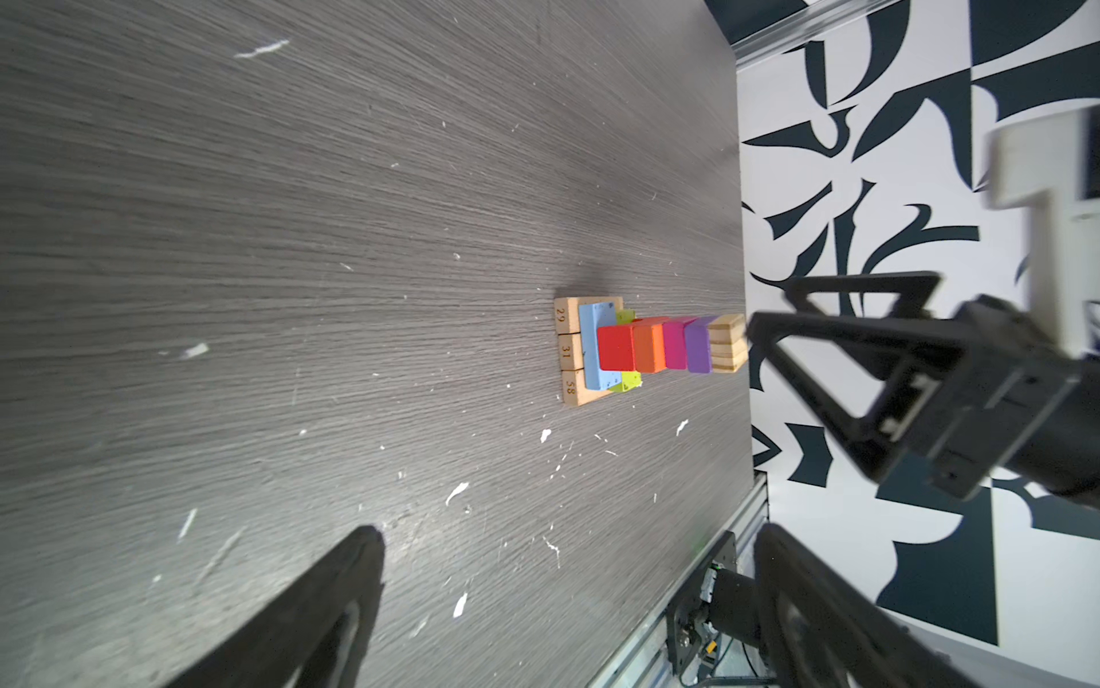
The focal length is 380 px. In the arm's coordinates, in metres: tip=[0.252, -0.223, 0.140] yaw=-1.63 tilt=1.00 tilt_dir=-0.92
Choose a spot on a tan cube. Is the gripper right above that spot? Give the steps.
Tan cube: pixel (728, 344)
Spot straight below the gripper: (346, 469)
Error right in the picture ≈ 0.170 m
Error up in the picture ≈ 0.056 m
Picture right, in the arm's axes = (cos(yaw), sin(yaw)) = (cos(-1.63), sin(-1.63)) = (-0.059, -0.998)
Picture up, in the arm's axes = (-sin(yaw), cos(yaw)) = (0.998, -0.059)
Move = error right × picture right + error up × picture up = 0.170 × (-0.059, -0.998) + 0.056 × (0.998, -0.059) = (0.046, -0.173) m
Goal = tip + move = (0.252, -0.223) + (0.046, -0.173) = (0.298, -0.396) m
Length of the move = √(0.046² + (-0.173)²) = 0.179 m
Lined up (within 0.02 m)? 0.179 ≥ 0.02, so no
